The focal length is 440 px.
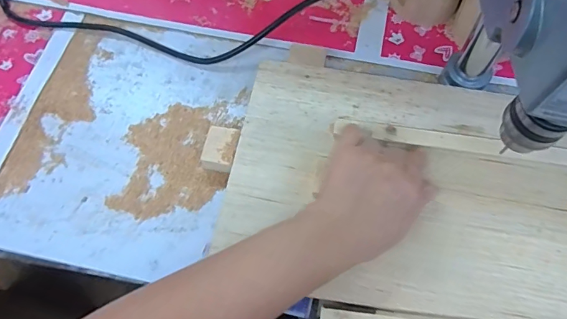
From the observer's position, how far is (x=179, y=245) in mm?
404

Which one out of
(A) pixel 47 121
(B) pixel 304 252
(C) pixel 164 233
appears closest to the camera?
(B) pixel 304 252

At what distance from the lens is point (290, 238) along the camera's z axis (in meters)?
0.305

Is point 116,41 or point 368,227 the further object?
point 116,41

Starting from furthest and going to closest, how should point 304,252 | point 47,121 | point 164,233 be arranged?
point 47,121, point 164,233, point 304,252

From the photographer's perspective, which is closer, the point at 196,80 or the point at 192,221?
the point at 192,221

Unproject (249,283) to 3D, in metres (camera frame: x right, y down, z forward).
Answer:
(-0.021, 0.080, 0.293)

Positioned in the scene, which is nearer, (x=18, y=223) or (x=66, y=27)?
(x=18, y=223)

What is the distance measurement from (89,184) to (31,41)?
184mm

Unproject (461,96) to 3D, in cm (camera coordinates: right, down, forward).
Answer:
(17.1, -6.1, 40.0)

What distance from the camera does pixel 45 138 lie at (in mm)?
446

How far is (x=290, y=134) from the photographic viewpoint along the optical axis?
15.79 inches

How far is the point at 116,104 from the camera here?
1.503 ft

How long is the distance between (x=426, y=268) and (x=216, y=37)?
32.2cm

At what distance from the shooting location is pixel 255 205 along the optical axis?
14.92 inches

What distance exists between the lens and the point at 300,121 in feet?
1.330

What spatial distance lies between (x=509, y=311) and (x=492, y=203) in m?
0.086

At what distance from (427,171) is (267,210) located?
142 mm

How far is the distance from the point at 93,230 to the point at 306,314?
0.204 meters

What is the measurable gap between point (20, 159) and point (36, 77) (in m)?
0.090

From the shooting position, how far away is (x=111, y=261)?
407 millimetres

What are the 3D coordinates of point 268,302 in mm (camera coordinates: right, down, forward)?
(-9, 94, 298)

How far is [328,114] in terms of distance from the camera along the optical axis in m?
0.404
